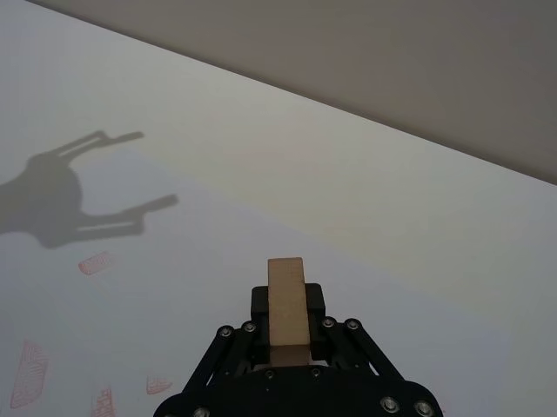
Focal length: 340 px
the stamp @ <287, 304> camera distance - 0.151 metres.
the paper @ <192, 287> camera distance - 0.203 metres.
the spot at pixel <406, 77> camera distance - 0.317 metres.
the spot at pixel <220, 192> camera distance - 0.256 metres.
